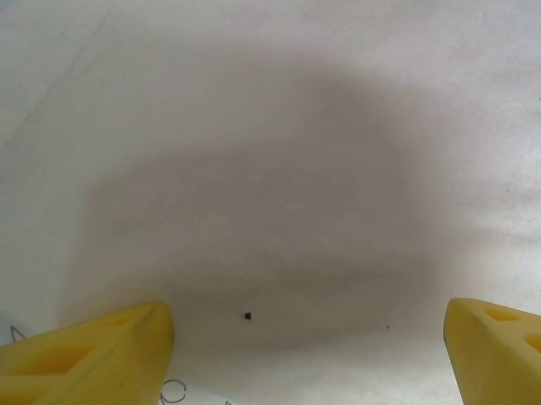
<question>Relative to the gripper's current aim, how far over and up or down is the cloth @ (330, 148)? No need to be exact. Say it as you would aloud.</question>
<answer>Right by one centimetre and up by four centimetres</answer>
<question>Suppose you drive the end effector forward by 1 centimetre. Would you still come up short of the cloth? Write 1 for yes and 0 for no.</question>
<answer>1</answer>
